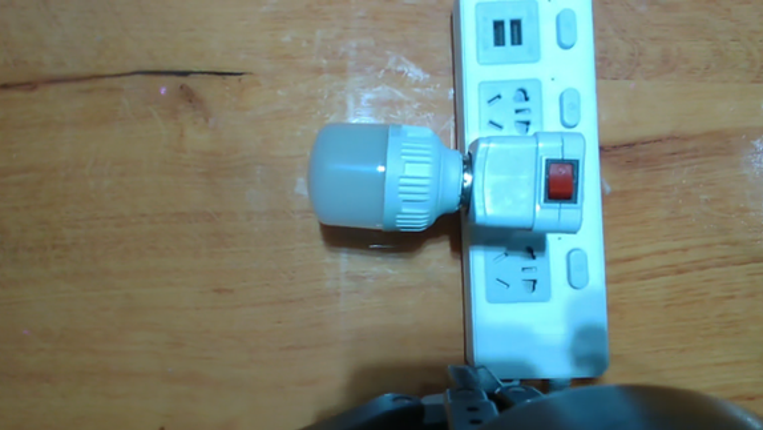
1. Ranked by vertical place in the image, with rank 1 nearest the top edge, which of the red switch or the socket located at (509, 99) has the higher-numbered rank?
1. the red switch
2. the socket
1
2. For someone standing behind the camera and looking the same way, is the red switch to their right or left?
1. left
2. right
2
3. Which object has less sideways clearance from the picture's right border, the bulb or the red switch?
1. the red switch
2. the bulb
1
4. Which side of the image centre has room free of the socket, right or left?
1. left
2. right
1
5. Going straight to the socket from the bulb, does the wrist move toward the image's left or right side?
1. right
2. left
1
6. If y increases upward from the bottom of the image, is the y of the bulb minus the y of the socket negative or positive?
1. negative
2. positive
1
